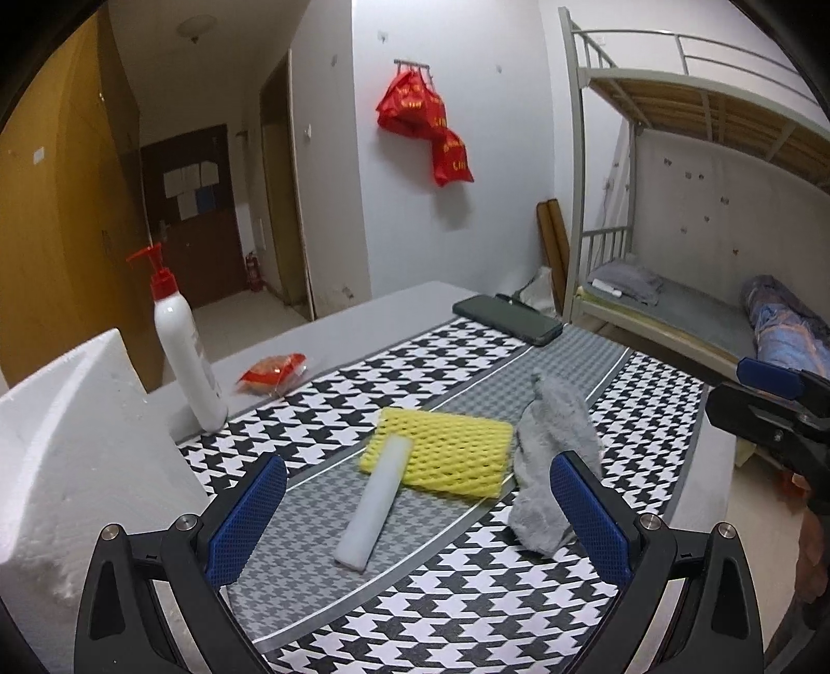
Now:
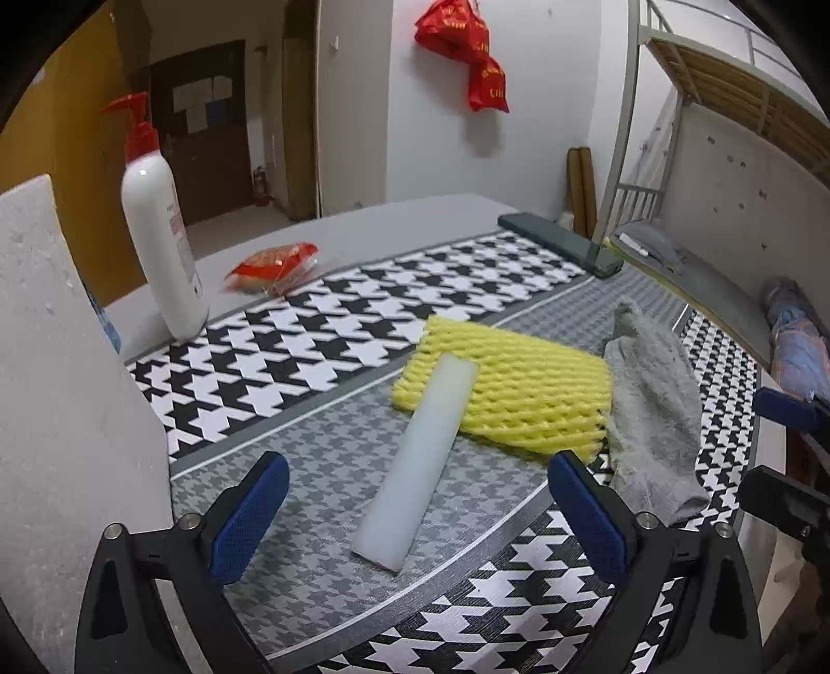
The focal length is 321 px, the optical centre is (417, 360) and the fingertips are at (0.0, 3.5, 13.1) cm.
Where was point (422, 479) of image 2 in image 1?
[374, 513]
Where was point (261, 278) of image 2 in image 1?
[265, 383]
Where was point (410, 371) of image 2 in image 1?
[370, 447]
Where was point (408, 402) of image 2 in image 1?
[369, 467]
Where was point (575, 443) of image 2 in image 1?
[480, 485]
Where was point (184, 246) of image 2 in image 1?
[206, 363]
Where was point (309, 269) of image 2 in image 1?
[301, 374]
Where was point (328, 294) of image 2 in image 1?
[316, 393]
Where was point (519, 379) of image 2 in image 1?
[441, 446]
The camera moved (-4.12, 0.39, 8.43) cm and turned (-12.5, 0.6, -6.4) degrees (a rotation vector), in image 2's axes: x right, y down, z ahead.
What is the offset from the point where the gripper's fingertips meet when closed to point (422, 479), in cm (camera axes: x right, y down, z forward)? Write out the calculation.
In image 1: (374, 513)
Lens distortion: too large to triangulate
Estimated depth: about 13.0 cm
Right of the camera: about 0.2 cm
Down from the camera: about 5.0 cm
From the fingertips = (right, down, depth) - fingertips = (0.2, 5.0, 13.0) - (0.0, 3.5, 13.1) = (0.2, 1.5, -0.1) cm
Between the fingers? maybe
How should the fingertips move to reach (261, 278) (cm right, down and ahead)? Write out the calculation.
In image 1: (265, 383)
Lens distortion: too large to triangulate
Estimated depth: about 23.8 cm
Right of the camera: about -13.0 cm
Down from the camera: about -6.9 cm
From the fingertips = (right, down, depth) - fingertips = (-13.0, -6.9, 23.8) - (0.0, 3.5, 13.1) = (-13.0, -10.4, 10.7) cm
Between the fingers? no
